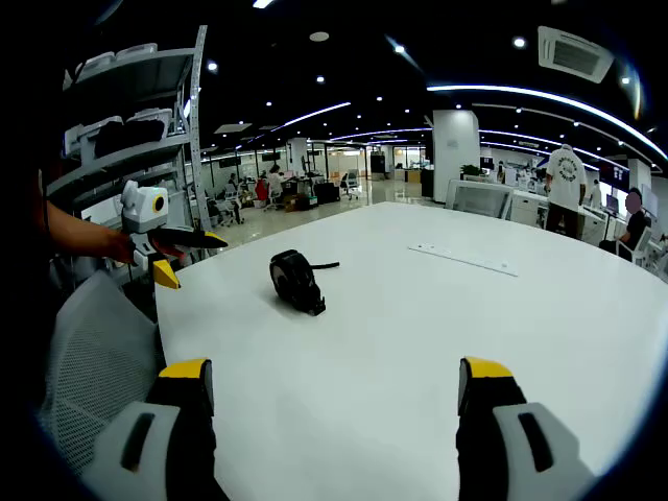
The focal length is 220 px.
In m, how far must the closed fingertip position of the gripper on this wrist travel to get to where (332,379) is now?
0.119

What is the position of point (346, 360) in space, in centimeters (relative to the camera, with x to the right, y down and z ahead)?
(0.9, 12.1, 24.4)

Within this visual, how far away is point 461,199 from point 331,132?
18.629ft

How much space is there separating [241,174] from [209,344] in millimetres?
6306

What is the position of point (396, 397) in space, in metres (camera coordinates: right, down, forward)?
(0.059, 0.142, 0.190)

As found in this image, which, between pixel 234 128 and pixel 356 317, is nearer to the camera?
pixel 356 317

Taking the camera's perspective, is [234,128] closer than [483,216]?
No

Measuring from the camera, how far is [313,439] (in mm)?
151

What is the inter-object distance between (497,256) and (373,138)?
609.9cm

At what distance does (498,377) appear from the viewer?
0.225 feet

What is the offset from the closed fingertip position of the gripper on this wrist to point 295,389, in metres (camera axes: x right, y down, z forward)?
(-0.050, 0.080, 0.081)

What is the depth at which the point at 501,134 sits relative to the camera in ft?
14.552

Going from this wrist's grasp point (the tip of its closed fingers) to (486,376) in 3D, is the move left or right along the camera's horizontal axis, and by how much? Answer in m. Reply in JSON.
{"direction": "right", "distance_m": 0.062}

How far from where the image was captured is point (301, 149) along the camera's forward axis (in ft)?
18.581

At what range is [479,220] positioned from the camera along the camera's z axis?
779mm

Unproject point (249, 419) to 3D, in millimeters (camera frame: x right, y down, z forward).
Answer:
(-89, 162, 167)

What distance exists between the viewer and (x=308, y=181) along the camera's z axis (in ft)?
16.580

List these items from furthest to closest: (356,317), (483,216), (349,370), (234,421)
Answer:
(483,216), (356,317), (349,370), (234,421)

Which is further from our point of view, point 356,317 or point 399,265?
point 399,265

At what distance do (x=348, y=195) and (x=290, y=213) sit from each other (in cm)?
163.1

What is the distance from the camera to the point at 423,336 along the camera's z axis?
0.267 metres

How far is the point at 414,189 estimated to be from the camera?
5.474 m

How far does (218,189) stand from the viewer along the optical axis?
5286 millimetres

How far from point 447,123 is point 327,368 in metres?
6.135

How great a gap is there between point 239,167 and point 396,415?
654.6 cm

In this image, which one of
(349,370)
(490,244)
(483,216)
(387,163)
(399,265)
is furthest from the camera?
(387,163)

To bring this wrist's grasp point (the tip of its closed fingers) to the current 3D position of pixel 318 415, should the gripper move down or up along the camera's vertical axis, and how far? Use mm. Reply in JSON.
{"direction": "down", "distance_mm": 91}
